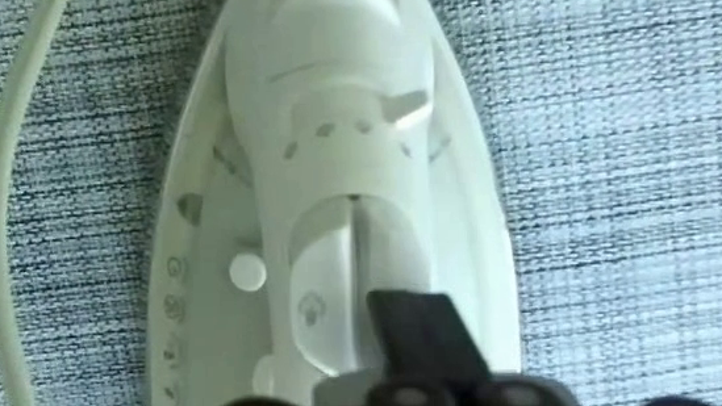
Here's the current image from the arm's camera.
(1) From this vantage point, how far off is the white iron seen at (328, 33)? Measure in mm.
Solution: 227 millimetres
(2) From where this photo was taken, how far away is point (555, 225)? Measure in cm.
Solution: 30.0 centimetres
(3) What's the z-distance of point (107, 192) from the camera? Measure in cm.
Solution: 29.3 centimetres
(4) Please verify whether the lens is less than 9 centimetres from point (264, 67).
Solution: no
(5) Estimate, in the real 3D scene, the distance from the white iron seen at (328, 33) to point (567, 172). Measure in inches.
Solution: 4.0 inches
